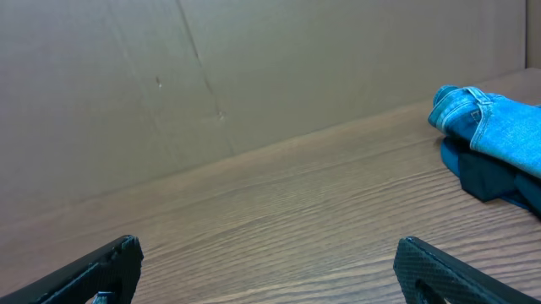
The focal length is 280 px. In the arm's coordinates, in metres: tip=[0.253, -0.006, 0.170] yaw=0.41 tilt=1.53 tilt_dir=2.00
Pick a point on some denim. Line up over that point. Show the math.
Denim: at (479, 117)
Going straight down, the gripper lands: below the picture
Gap right in the picture ≈ 0.230 m
Gap up in the picture ≈ 0.243 m
Picture right, in the arm's axes = (cos(yaw), sin(yaw)) = (cos(0.41), sin(0.41)) = (0.917, 0.399)
Picture up, in the arm's axes = (-sin(yaw), cos(yaw)) = (-0.399, 0.917)
Move = gap right × picture right + gap up × picture up = 0.230 × (0.917, 0.399) + 0.243 × (-0.399, 0.917) = (0.114, 0.315) m
Target = tip + move = (0.253, -0.006) + (0.114, 0.315) = (0.367, 0.309) m
Length of the move = √(0.114² + 0.315²) = 0.335 m
Lined up before moving (within 0.02 m)? 0.335 ≥ 0.02, so no
